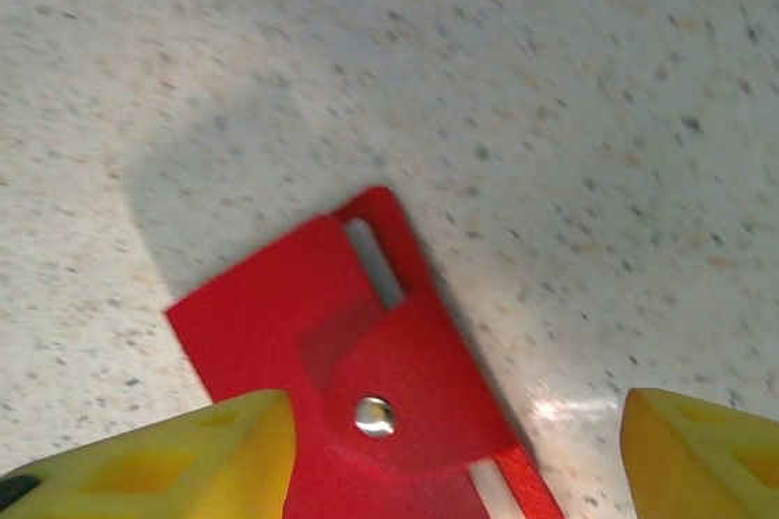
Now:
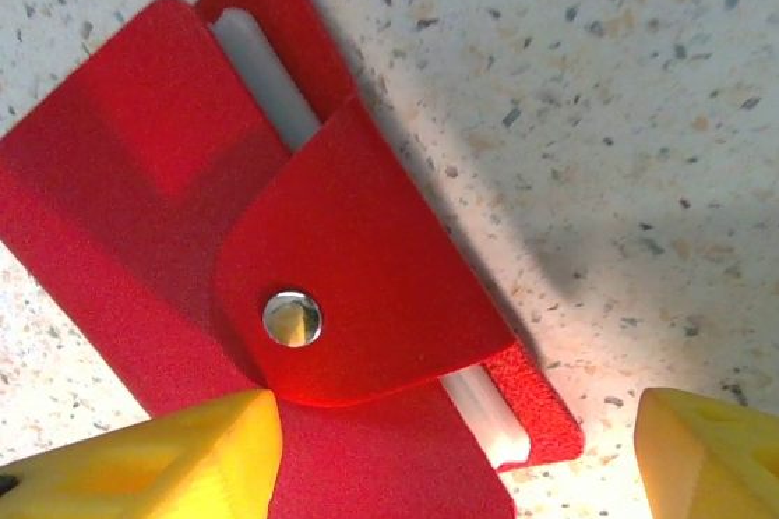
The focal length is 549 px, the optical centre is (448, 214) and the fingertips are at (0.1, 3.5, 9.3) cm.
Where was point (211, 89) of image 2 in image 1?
[340, 268]
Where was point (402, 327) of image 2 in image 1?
[445, 429]
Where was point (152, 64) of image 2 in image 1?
[307, 250]
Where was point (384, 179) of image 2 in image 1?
[441, 330]
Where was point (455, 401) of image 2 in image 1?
[477, 486]
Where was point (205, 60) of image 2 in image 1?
[340, 251]
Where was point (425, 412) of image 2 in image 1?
[455, 490]
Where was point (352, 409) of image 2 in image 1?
[409, 482]
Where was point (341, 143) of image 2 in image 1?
[416, 306]
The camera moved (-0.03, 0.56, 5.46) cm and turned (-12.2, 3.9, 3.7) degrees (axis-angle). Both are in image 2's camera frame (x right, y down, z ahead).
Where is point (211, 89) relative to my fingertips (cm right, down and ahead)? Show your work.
In image 1: (340, 268)
Lens distortion: small
Corrected for the turn = (340, 268) rotated by (12.2, -3.9, -3.7) degrees = (300, 159)
Disparity in x = 300 − 211 = 89 px
Pixels from centre = 300 − 448 = -148 px
Depth = (focal length × move right − pixels from centre × move ahead) / disparity = (549 × (-0.03) − (-148) × 5.46) / 89 = (-16.47 − (-808.08)) / 89 = 791.61 / 89 = 8.9 cm
Right of the camera = (x − centre x) × depth / focal length = (211 − 448) × 8.9 / 549 = -3.8 cm
Down from the camera = (y − centre y) × depth / focal length = (89 − 214) × 8.9 / 549 = -2.0 cm
Offset = (right, down, depth) − fingertips = (-3.8, -2.0, 8.9) − (0.1, 3.5, 9.3) = (-3.9, -5.5, -0.4) cm
Between the fingers? no
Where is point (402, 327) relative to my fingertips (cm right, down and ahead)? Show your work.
In image 1: (445, 429)
Lens distortion: small, but the point shifts too little to triangulate reliably
Depth ≈ 9.0 cm
Right of the camera = (x − centre x) × depth / focal length = (402 − 448) × 9.0 / 549 = -0.8 cm
Down from the camera = (y − centre y) × depth / focal length = (327 − 214) × 9.0 / 549 = 1.9 cm
Offset = (right, down, depth) − fingertips = (-0.8, 1.9, 9.0) − (0.1, 3.5, 9.3) = (-0.9, -1.6, -0.3) cm
Between the fingers? maybe
